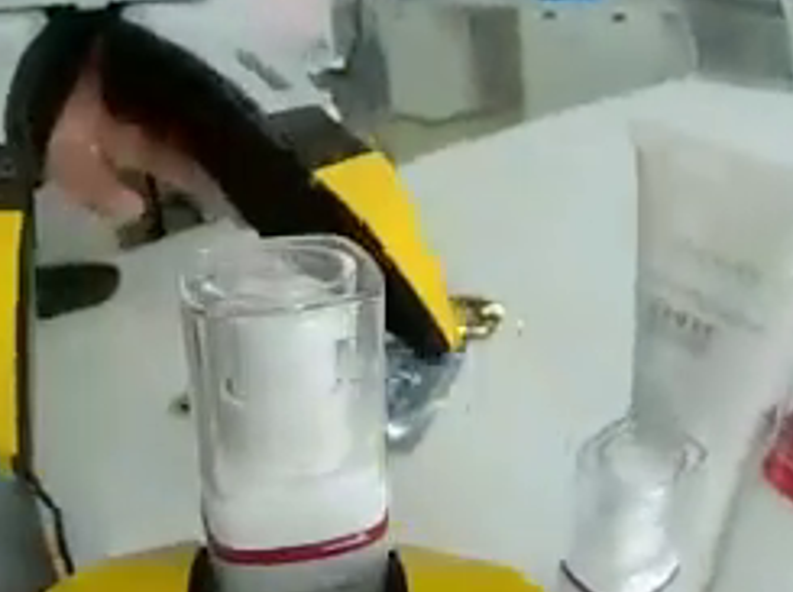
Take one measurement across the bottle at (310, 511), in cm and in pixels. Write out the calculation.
Real size ≈ 2.9 cm
Edge pixels: (202, 516), (390, 508)
Size in pixels = sqrt((390 - 202)^2 + (516 - 508)^2) = 188 px
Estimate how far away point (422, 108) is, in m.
3.707
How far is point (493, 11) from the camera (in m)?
3.333
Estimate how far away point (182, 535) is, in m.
0.311
